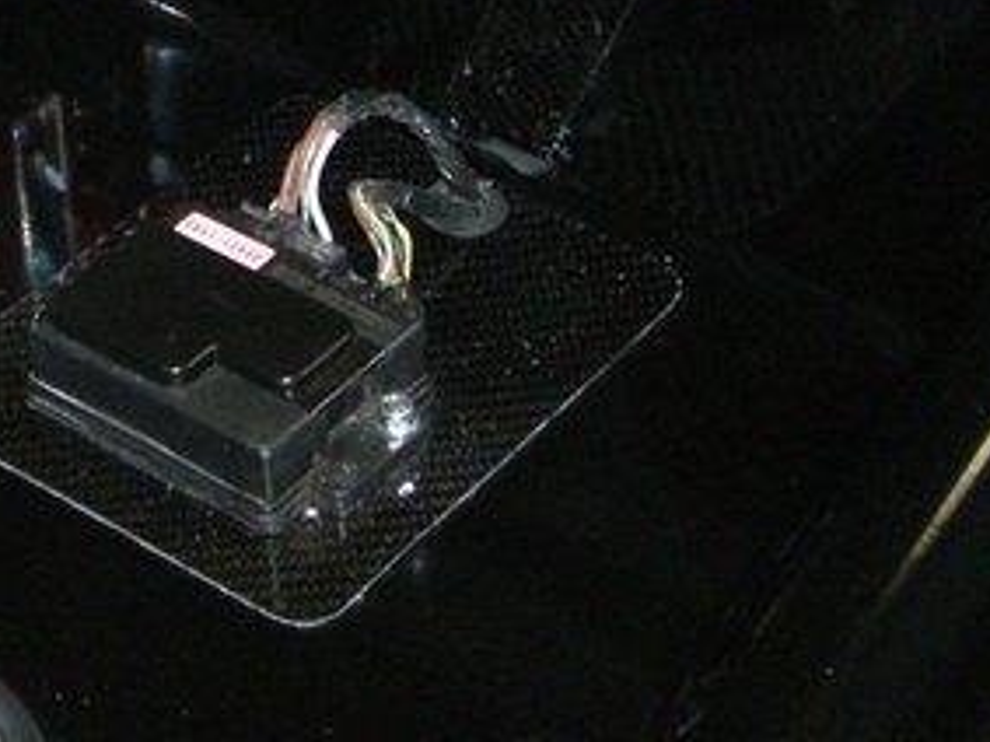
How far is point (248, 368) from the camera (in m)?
1.43
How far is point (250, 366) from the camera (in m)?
1.43
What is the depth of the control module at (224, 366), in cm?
144.0
